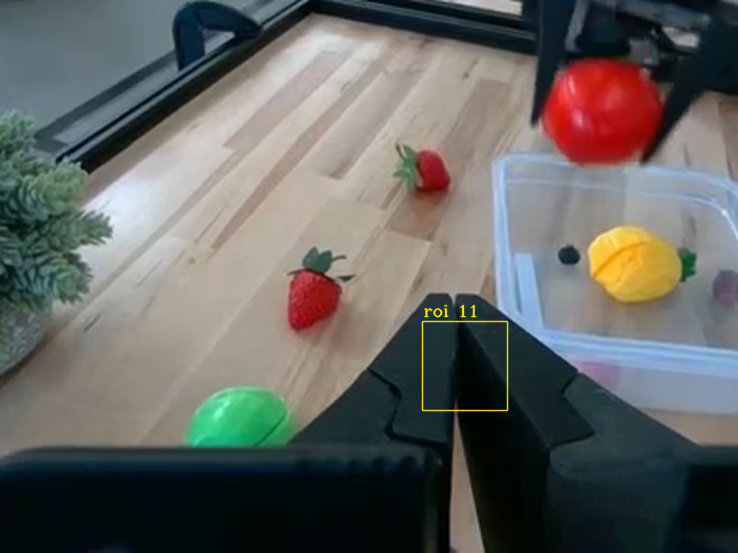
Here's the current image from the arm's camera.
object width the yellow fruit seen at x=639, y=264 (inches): 2.4
